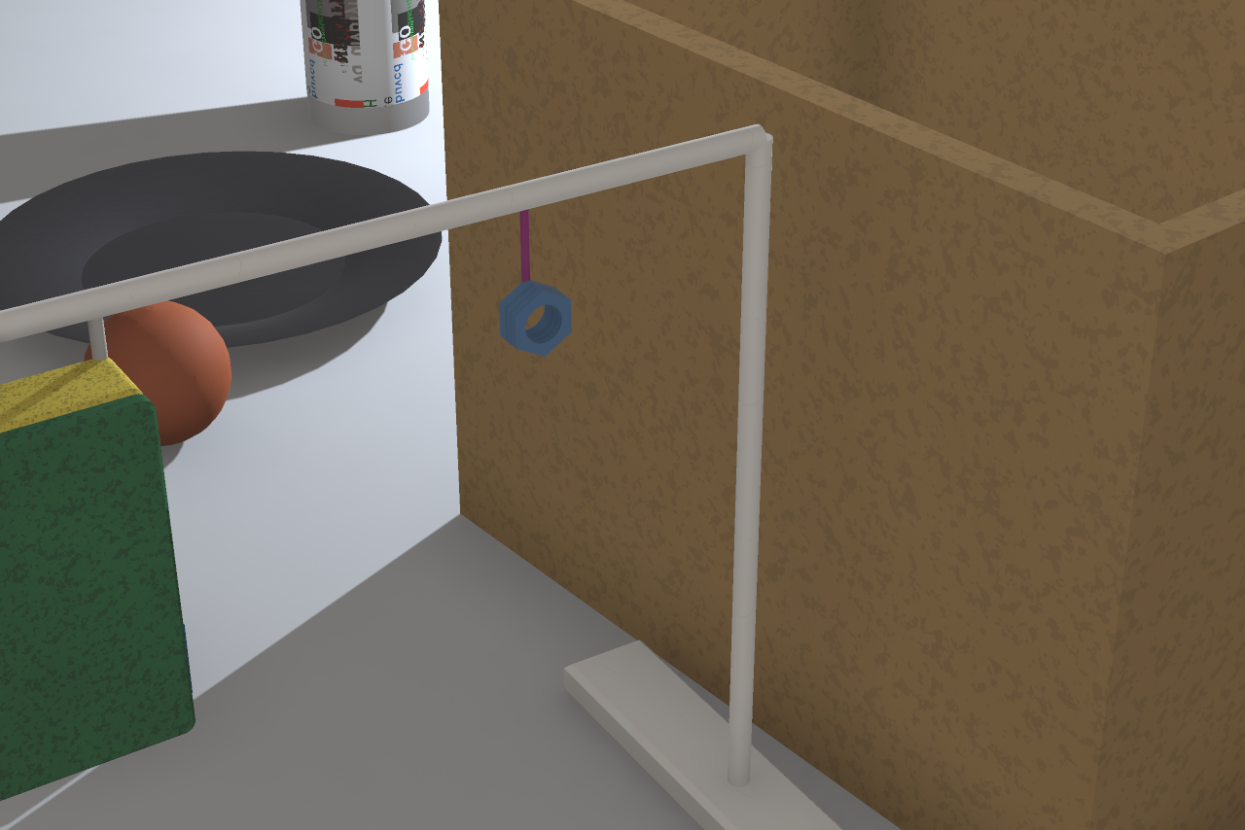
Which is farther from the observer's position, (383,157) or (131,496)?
(383,157)

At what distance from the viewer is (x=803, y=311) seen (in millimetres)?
645

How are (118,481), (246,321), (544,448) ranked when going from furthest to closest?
(246,321), (544,448), (118,481)

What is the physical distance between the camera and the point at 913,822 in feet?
2.235

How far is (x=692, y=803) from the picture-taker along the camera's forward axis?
2.253 feet

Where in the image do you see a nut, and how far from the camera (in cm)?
(546, 328), 56.9 cm

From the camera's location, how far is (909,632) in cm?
65.3

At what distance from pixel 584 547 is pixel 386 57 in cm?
43.7

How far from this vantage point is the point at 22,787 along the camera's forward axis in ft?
1.692

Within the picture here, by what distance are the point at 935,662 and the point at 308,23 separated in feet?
2.015

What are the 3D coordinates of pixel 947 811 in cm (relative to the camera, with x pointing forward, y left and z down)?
(66.6, -9.6, 11.7)

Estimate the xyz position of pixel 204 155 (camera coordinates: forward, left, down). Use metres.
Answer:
(1.094, 0.203, -0.126)

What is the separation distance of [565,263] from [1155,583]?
23.4 cm

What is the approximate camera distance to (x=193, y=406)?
861 mm

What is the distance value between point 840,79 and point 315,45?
14.62 inches

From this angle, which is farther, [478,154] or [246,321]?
[246,321]

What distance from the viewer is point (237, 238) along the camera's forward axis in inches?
41.00

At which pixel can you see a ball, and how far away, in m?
(171, 364), 0.853 m

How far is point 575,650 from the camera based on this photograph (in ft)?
2.519
